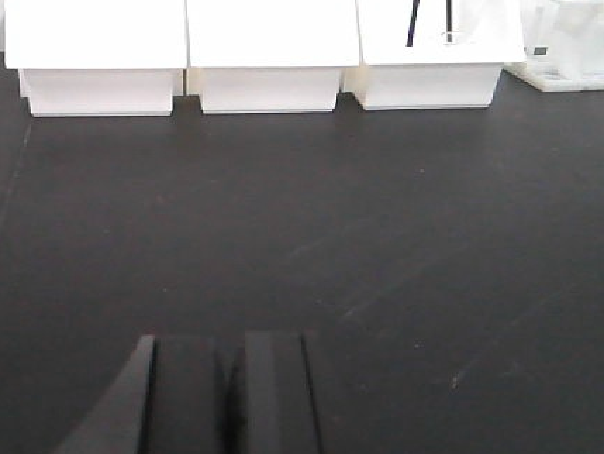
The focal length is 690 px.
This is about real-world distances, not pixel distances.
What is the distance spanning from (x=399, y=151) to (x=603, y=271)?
0.638ft

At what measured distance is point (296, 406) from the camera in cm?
9.5

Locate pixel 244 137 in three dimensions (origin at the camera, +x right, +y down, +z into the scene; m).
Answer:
(-0.049, -0.077, 0.599)

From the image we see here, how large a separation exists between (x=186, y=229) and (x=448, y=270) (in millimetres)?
168

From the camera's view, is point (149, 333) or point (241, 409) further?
point (149, 333)

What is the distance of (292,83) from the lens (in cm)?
64.0

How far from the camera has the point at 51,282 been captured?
0.40 m

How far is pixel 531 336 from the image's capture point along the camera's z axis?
15.63 inches

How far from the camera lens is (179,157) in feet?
1.82

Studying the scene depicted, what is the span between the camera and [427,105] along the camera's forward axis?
2.256 ft

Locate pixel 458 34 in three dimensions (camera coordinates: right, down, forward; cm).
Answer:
(15.9, -19.7, 73.8)

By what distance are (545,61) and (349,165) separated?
0.35 meters

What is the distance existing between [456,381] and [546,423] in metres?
0.04

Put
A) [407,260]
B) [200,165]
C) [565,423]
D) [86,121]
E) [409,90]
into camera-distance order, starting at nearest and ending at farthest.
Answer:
[565,423]
[407,260]
[200,165]
[86,121]
[409,90]

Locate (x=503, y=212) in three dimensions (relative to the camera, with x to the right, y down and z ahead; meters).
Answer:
(0.141, -0.011, 0.518)

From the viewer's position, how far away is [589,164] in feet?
1.99

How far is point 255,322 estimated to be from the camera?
38.3 centimetres

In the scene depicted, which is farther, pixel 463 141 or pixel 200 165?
pixel 463 141

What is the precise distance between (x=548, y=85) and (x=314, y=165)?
0.33 metres

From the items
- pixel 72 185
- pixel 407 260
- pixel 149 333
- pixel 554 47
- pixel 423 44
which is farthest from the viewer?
pixel 554 47

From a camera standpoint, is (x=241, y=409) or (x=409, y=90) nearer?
(x=241, y=409)

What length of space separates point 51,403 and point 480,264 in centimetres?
27.0

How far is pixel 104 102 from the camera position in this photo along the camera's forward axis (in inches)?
23.93
